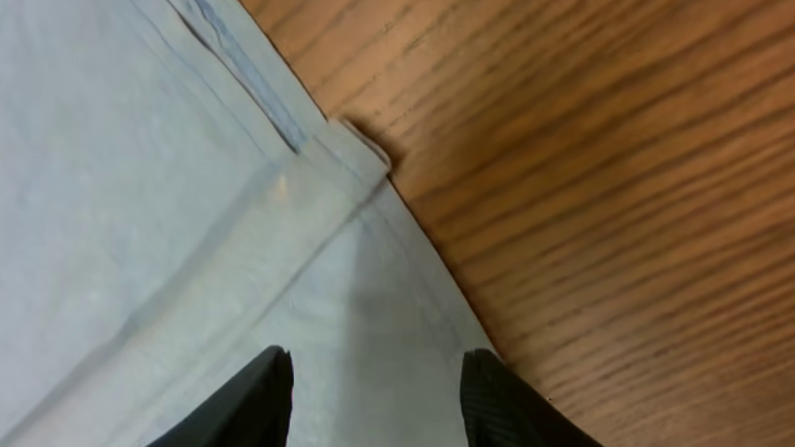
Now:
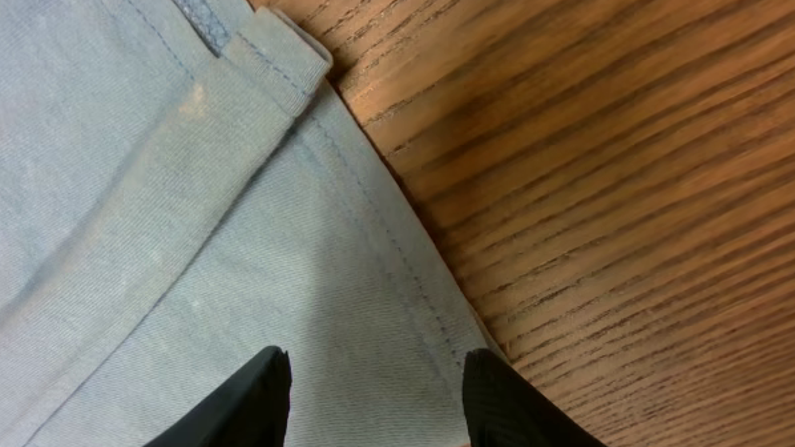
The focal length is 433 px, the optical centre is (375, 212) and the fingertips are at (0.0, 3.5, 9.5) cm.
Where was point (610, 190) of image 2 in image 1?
[611, 258]
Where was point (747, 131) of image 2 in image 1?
[722, 211]
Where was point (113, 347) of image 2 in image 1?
[193, 382]
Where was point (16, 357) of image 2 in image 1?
[112, 389]
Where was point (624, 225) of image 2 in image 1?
[624, 286]
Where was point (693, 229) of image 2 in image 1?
[681, 290]
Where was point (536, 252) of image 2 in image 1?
[552, 307]
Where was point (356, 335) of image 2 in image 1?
[401, 375]
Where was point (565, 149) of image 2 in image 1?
[572, 225]
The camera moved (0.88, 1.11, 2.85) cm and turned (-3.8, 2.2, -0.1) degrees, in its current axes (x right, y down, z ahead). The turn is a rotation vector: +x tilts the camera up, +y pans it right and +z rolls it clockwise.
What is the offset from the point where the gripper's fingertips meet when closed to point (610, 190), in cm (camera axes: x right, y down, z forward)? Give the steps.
In image 1: (611, 258)
Lens distortion: small
Corrected for the turn = (611, 258) rotated by (3.8, -2.2, 0.1) degrees = (589, 229)
Shift in y = 229 - 190 = 39 px
Pixels from centre = 229 - 212 = 17 px
Depth = (focal length × move down - pixels from centre × move ahead) / shift = (433 × 1.11 - 17 × 2.85) / 39 = (480.63 - 48.45) / 39 = 432.18 / 39 = 11.1 cm
Right of the camera = (x - centre x) × depth / focal length = (610 - 375) × 11.1 / 433 = 6.0 cm
Down from the camera = (y - centre y) × depth / focal length = (190 - 212) × 11.1 / 433 = -0.6 cm
Offset = (right, down, depth) - fingertips = (6.0, -0.6, 11.1) - (0.0, 3.5, 9.5) = (6.0, -4.1, 1.6) cm
Would closing now pinch that exact spot? no
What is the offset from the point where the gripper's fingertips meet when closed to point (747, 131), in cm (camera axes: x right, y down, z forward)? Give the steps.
In image 1: (722, 211)
Lens distortion: small
Corrected for the turn = (722, 211) rotated by (3.8, -2.2, 0.1) degrees = (696, 183)
Shift in y = 183 - 131 = 52 px
Pixels from centre = 183 - 212 = -29 px
Depth = (focal length × move down - pixels from centre × move ahead) / shift = (433 × 1.11 - (-29) × 2.85) / 52 = (480.63 - (-82.65)) / 52 = 563.28 / 52 = 10.8 cm
Right of the camera = (x - centre x) × depth / focal length = (747 - 375) × 10.8 / 433 = 9.3 cm
Down from the camera = (y - centre y) × depth / focal length = (131 - 212) × 10.8 / 433 = -2.0 cm
Offset = (right, down, depth) - fingertips = (9.3, -2.0, 10.8) - (0.0, 3.5, 9.5) = (9.3, -5.5, 1.3) cm
Would closing now pinch that exact spot? no
